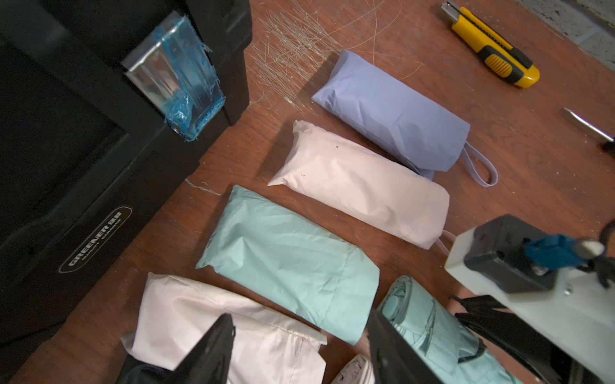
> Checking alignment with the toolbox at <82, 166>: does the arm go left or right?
Easy: left.
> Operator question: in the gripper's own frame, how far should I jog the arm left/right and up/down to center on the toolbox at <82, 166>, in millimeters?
Go 129 mm to the left and 47 mm up.
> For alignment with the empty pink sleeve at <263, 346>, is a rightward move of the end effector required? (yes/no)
No
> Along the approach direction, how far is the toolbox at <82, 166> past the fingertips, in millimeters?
Roughly 58 mm.
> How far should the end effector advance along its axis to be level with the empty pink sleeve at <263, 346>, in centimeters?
Still 5.1 cm.
